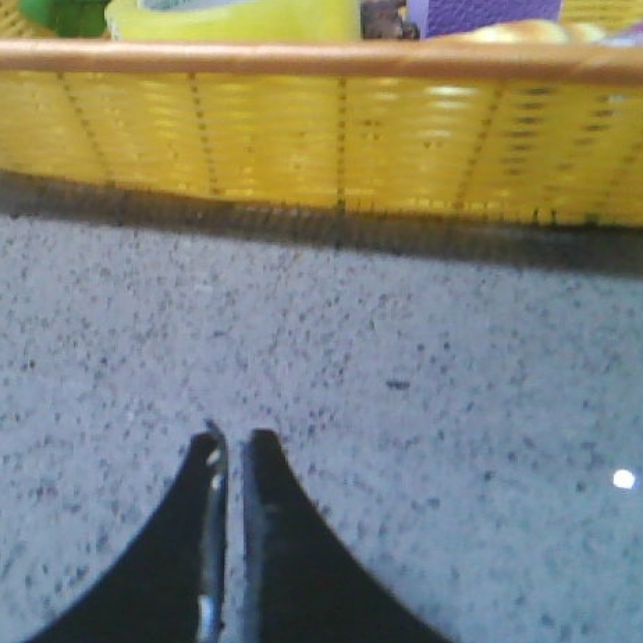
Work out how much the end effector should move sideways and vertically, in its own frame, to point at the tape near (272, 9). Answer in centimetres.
2.0cm right / 8.1cm up

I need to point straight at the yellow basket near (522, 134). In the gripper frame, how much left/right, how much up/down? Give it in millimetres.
88mm right / 44mm up

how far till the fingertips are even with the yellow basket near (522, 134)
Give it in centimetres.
10.6cm

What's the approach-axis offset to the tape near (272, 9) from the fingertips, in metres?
0.191m

